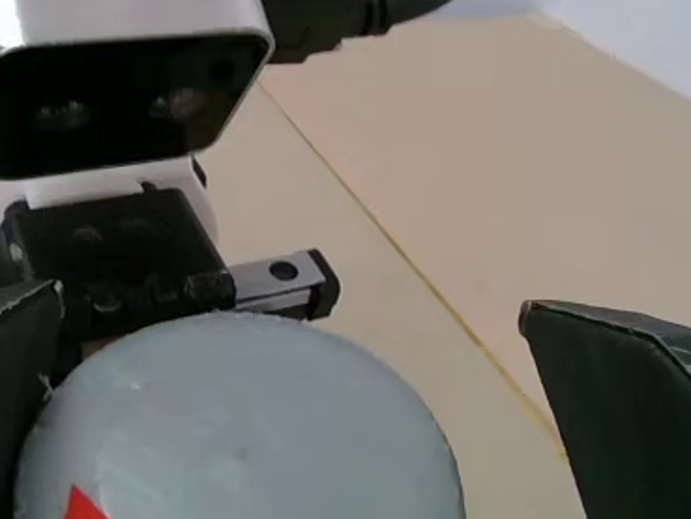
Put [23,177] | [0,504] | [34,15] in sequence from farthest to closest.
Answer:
[23,177] > [34,15] > [0,504]

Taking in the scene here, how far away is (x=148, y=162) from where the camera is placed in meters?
0.144

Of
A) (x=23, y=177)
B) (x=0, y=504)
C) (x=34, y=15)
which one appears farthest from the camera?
(x=23, y=177)

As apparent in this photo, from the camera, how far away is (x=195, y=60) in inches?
4.25

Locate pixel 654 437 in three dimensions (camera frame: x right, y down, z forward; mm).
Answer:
(30, 18, 79)

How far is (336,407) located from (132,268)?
5.8 centimetres

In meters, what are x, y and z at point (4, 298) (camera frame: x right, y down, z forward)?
(-0.037, 0.004, 0.077)

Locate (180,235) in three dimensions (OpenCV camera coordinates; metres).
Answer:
(-0.031, -0.005, 0.139)

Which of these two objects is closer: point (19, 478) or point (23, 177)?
point (19, 478)

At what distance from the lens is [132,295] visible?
0.414 ft

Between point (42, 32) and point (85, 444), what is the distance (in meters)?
0.051

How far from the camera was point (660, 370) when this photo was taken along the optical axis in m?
0.077

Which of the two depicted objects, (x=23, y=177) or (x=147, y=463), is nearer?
(x=147, y=463)

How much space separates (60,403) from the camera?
8.2 cm

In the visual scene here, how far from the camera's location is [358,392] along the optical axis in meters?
0.090

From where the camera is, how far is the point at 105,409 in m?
0.082

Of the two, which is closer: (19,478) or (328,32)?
(19,478)

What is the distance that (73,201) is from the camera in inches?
5.41

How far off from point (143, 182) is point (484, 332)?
30.3 cm

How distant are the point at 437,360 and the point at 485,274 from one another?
0.299 ft

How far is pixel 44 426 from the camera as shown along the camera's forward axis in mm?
78

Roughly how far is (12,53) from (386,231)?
0.406m
